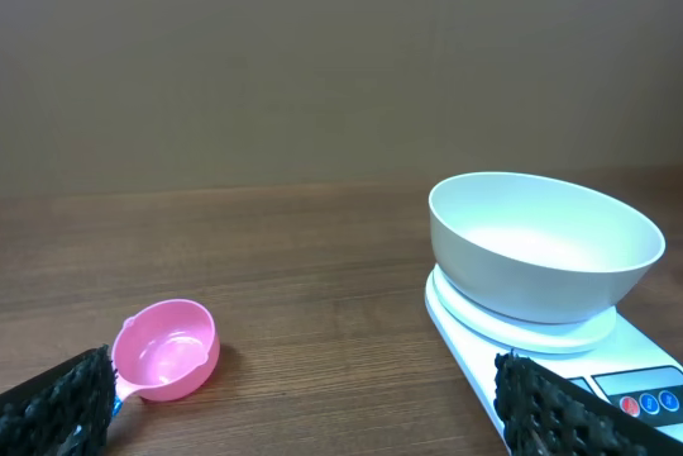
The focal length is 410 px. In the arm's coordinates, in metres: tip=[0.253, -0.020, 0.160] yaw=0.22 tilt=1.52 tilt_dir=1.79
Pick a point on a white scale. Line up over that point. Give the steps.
White scale: at (657, 393)
Going straight down, the gripper lands: below the picture
Gap right in the picture ≈ 0.231 m
Gap up in the picture ≈ 0.120 m
Picture right, in the arm's axes = (cos(yaw), sin(yaw)) = (cos(0.22), sin(0.22)) = (0.976, 0.218)
Picture up, in the arm's axes = (-sin(yaw), cos(yaw)) = (-0.218, 0.976)
Move = gap right * picture right + gap up * picture up = 0.231 * (0.976, 0.218) + 0.120 * (-0.218, 0.976) = (0.199, 0.167) m
New position = tip + move = (0.253, -0.020) + (0.199, 0.167) = (0.452, 0.147) m
Distance to move = sqrt(0.199^2 + 0.167^2) = 0.260 m
Lined up to begin with (within 0.02 m)? 0.260 >= 0.02, so no
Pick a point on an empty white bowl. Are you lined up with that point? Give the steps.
Empty white bowl: at (544, 247)
Going straight down, the gripper lands: below the picture
Gap right in the picture ≈ 0.216 m
Gap up in the picture ≈ 0.261 m
Picture right, in the arm's axes = (cos(yaw), sin(yaw)) = (cos(0.22), sin(0.22)) = (0.976, 0.218)
Picture up, in the arm's axes = (-sin(yaw), cos(yaw)) = (-0.218, 0.976)
Move = gap right * picture right + gap up * picture up = 0.216 * (0.976, 0.218) + 0.261 * (-0.218, 0.976) = (0.154, 0.302) m
New position = tip + move = (0.253, -0.020) + (0.154, 0.302) = (0.407, 0.282) m
Distance to move = sqrt(0.154^2 + 0.302^2) = 0.339 m
Lined up (within 0.02 m)? 0.339 >= 0.02, so no
